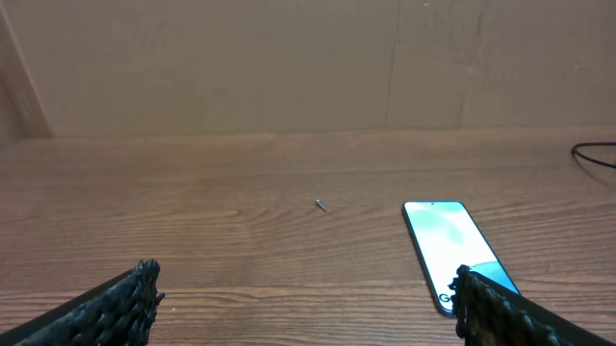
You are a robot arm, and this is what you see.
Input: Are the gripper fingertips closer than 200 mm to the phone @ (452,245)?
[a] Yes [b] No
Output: [b]
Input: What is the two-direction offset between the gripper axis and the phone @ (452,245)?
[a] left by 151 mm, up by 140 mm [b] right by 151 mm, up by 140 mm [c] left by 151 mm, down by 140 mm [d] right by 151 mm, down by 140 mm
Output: [d]
